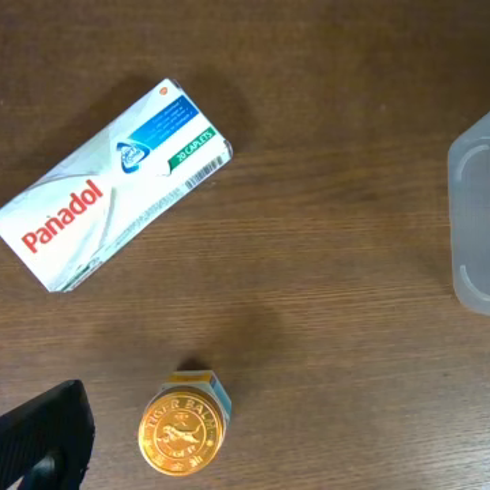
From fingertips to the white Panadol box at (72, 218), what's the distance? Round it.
The separation between the fingertips and the white Panadol box at (72, 218) measures 18 cm.

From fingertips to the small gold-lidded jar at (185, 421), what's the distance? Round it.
The separation between the fingertips and the small gold-lidded jar at (185, 421) measures 13 cm.

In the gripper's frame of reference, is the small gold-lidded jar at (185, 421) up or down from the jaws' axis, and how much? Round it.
In the end effector's frame, the vertical correction needed to align with the small gold-lidded jar at (185, 421) is 9 cm down.

